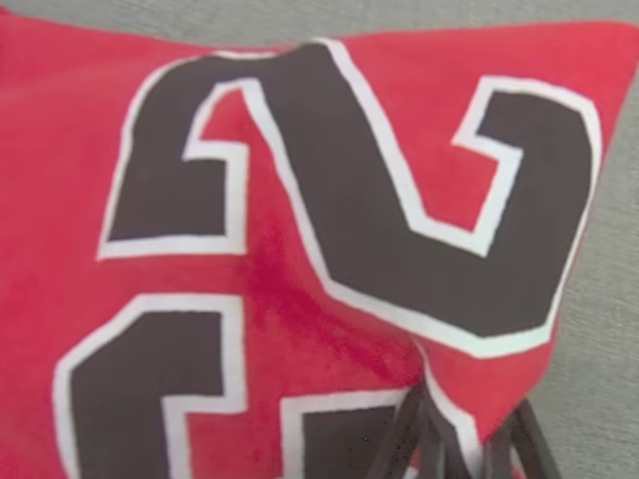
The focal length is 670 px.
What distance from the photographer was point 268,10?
25.1cm

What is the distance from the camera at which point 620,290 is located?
220 mm

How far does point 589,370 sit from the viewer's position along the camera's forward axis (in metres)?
0.210

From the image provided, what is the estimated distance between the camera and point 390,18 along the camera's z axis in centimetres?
25.8
